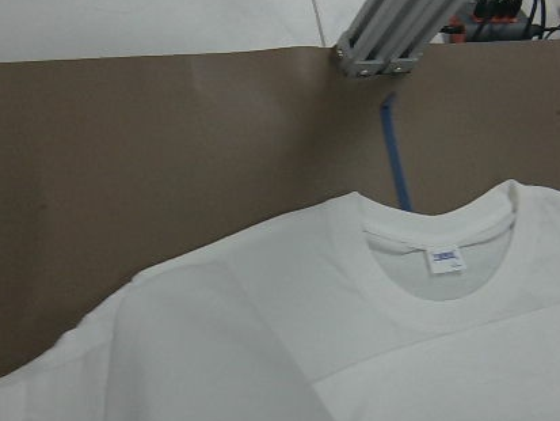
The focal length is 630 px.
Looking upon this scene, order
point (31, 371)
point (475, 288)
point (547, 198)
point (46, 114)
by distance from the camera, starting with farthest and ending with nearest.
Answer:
1. point (547, 198)
2. point (475, 288)
3. point (46, 114)
4. point (31, 371)

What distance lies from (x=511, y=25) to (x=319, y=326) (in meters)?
0.45

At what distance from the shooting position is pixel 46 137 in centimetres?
46.8

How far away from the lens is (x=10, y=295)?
429 millimetres

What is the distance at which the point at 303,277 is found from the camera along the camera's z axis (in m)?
0.48

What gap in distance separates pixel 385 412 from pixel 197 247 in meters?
0.18

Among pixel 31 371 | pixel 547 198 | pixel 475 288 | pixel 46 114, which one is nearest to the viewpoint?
pixel 31 371

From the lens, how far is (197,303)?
0.45m

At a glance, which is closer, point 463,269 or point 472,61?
point 463,269

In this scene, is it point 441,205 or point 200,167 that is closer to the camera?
point 200,167

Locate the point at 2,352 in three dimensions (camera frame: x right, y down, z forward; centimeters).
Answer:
(-17.9, 9.2, 41.7)

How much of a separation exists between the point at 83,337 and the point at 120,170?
4.95 inches

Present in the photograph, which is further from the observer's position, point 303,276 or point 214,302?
point 303,276

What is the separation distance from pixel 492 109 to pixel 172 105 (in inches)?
11.54

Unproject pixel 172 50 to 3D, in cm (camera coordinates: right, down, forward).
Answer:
(-10.6, -15.8, 63.3)

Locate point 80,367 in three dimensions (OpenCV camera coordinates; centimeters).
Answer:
(-12.7, 10.0, 41.0)

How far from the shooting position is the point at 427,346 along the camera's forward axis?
0.49 metres

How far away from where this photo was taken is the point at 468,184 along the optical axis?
54.6 cm

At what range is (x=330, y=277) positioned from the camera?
48.6 centimetres

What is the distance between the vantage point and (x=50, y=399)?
397 millimetres

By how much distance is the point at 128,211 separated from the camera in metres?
0.47

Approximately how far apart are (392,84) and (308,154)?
0.359 ft

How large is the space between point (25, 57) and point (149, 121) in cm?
17.8
